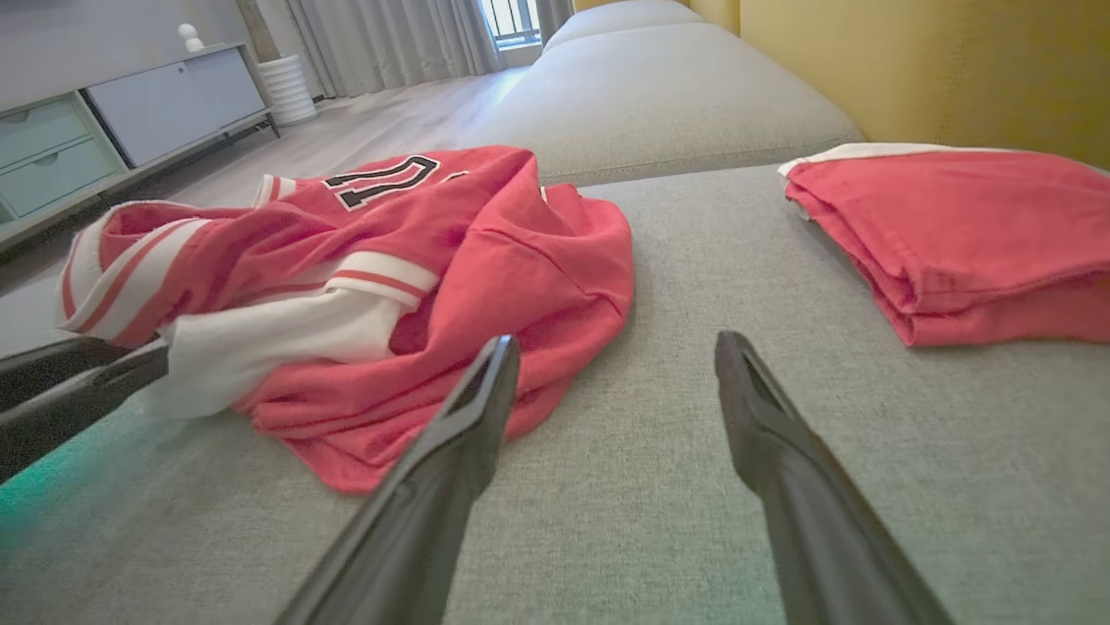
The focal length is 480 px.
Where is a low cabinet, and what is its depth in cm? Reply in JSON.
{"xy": [129, 114], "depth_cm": 181.4}
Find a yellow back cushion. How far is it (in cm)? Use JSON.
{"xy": [963, 15], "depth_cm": 44.3}
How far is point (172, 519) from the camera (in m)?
0.180
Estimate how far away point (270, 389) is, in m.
0.193
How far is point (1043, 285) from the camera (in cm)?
18.4
